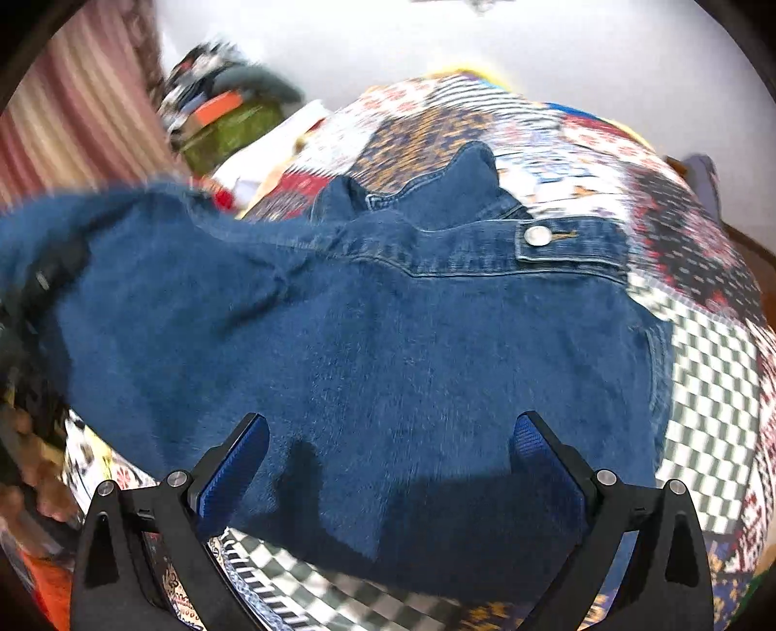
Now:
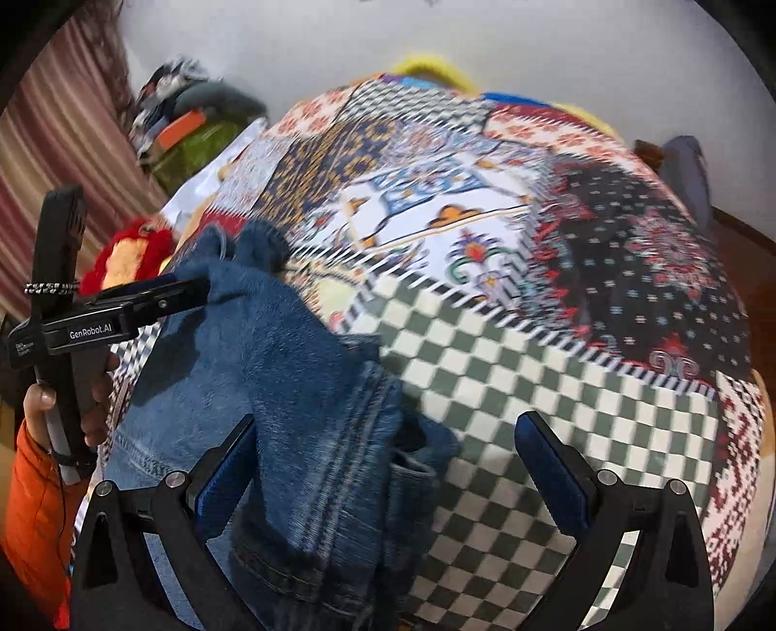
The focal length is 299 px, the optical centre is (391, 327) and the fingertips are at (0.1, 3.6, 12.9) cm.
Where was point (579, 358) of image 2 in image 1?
[671, 297]
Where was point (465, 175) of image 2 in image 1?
[577, 165]
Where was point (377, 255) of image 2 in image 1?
[543, 209]
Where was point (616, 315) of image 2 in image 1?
[684, 273]
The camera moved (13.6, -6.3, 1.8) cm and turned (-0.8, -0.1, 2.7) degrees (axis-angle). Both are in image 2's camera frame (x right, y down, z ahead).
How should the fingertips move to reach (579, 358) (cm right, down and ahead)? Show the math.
Same point in image 1: (671, 297)
Lens distortion: too large to triangulate
Estimated depth ≈ 16.3 cm
Right of the camera ≈ 12.1 cm
Down from the camera ≈ 2.0 cm
Offset = (right, down, depth) - fingertips = (12.1, 2.0, 16.3) - (0.1, 3.6, 12.9) = (12.0, -1.6, 3.4) cm
Between the fingers? no
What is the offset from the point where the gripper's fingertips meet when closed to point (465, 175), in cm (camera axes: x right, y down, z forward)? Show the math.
Same point in image 1: (577, 165)
Lens distortion: too large to triangulate
Estimated depth ≈ 23.0 cm
Right of the camera ≈ 6.4 cm
Down from the camera ≈ -13.1 cm
Offset = (right, down, depth) - fingertips = (6.4, -13.1, 23.0) - (0.1, 3.6, 12.9) = (6.3, -16.7, 10.1) cm
Between the fingers? no
